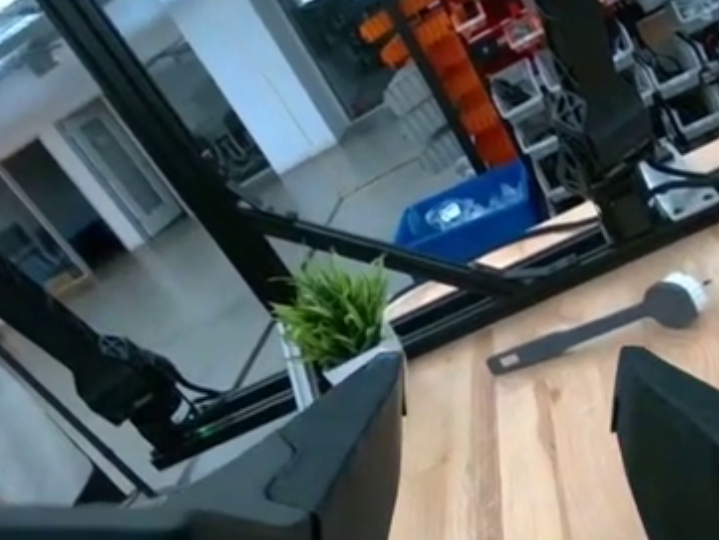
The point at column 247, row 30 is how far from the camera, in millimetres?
5374 mm
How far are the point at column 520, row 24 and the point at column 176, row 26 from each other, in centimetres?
397.7 cm
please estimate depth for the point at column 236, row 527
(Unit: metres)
0.043 m
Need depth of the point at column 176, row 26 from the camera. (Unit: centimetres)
537.7 cm
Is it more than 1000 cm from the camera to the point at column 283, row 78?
no
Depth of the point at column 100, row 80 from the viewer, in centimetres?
62.4 cm
